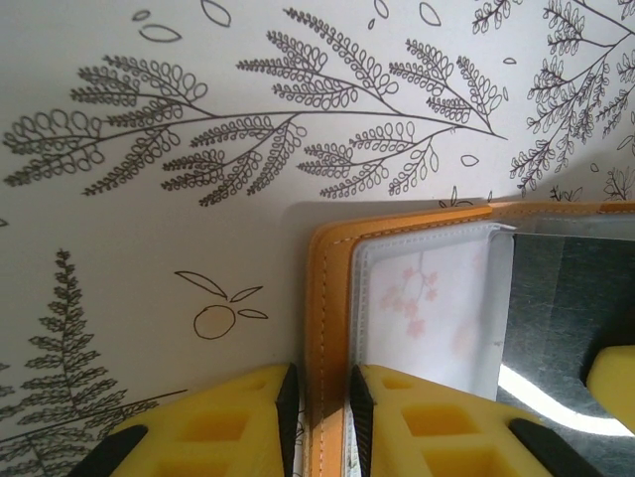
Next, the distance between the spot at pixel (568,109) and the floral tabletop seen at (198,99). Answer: Estimated: 10.9 cm.
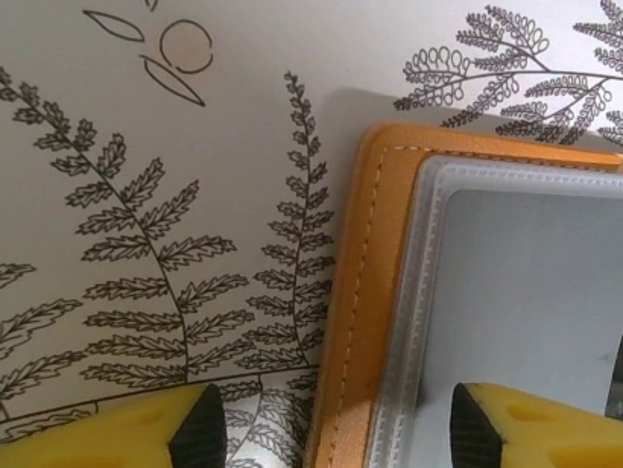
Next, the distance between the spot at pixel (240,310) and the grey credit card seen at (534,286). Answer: Estimated: 5.2 cm.
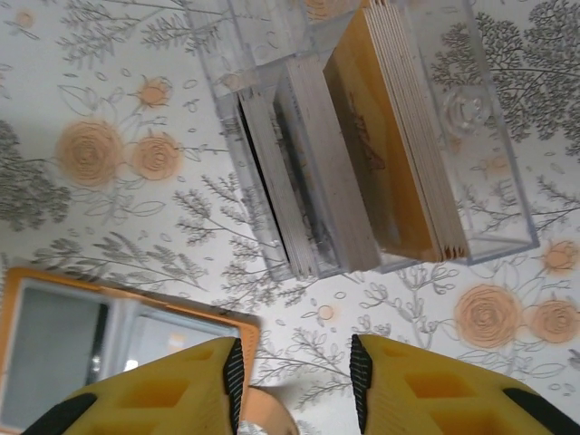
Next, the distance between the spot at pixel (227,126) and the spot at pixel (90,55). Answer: Estimated: 9.4 cm.
